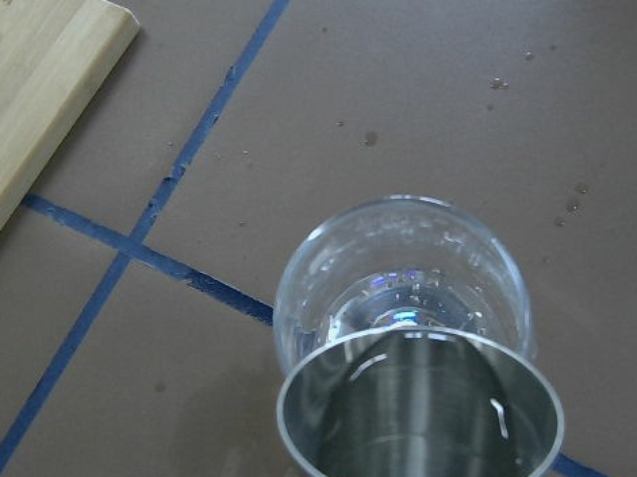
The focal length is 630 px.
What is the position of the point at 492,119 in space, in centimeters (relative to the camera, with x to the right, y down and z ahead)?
(10.7, -7.3, 38.2)

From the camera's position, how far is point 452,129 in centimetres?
38.4

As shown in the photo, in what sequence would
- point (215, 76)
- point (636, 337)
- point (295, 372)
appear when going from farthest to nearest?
point (215, 76), point (636, 337), point (295, 372)

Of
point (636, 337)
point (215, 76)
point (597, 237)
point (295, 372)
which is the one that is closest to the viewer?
point (295, 372)

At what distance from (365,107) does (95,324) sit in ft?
0.69

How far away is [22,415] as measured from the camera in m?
0.37

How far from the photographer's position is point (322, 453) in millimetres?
194

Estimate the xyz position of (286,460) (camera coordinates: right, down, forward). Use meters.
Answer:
(-0.017, 0.119, 0.338)

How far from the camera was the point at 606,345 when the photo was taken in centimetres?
32.7

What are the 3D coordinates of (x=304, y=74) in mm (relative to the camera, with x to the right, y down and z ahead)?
(-9, -107, 415)

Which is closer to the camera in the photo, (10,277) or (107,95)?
(10,277)

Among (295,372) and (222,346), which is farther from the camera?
(222,346)

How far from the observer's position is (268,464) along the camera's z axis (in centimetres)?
33.9

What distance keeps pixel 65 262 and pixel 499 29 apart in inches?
12.25

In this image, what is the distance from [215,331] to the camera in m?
0.37

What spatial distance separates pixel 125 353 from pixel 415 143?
0.21 m

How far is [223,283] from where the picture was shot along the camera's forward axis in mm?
377

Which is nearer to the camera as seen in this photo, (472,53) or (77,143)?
(472,53)

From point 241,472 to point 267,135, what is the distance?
0.664 ft

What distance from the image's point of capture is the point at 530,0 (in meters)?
0.41

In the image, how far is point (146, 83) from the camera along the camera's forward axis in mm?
434

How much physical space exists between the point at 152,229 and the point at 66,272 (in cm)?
5.8

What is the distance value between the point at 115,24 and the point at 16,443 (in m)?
0.27
